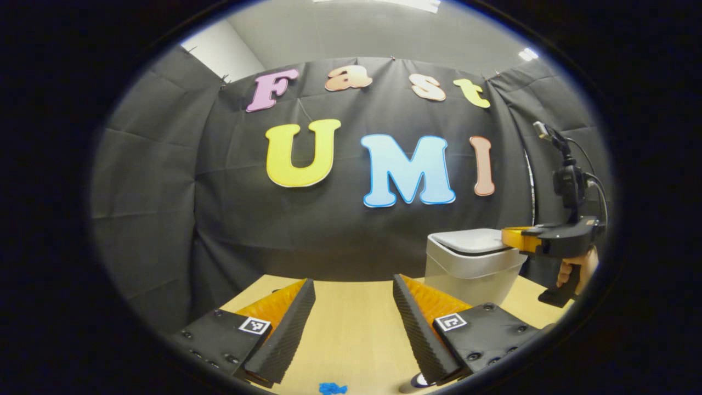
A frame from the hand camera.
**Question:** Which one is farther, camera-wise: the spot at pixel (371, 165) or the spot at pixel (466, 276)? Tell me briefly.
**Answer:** My answer is the spot at pixel (371, 165).

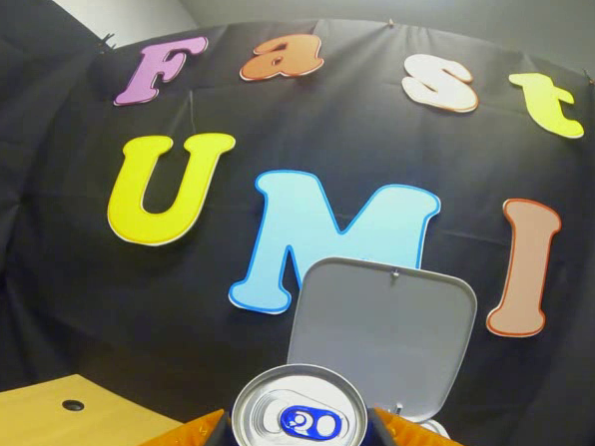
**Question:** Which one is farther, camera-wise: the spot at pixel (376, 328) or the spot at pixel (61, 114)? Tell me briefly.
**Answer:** My answer is the spot at pixel (61, 114).

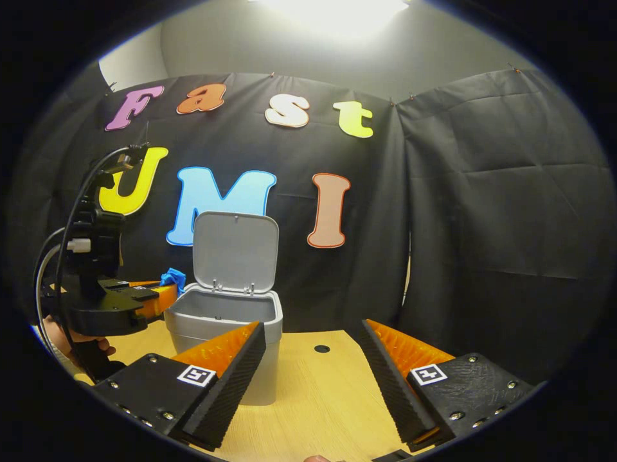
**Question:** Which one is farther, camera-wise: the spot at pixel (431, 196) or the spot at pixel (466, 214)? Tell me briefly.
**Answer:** My answer is the spot at pixel (431, 196).

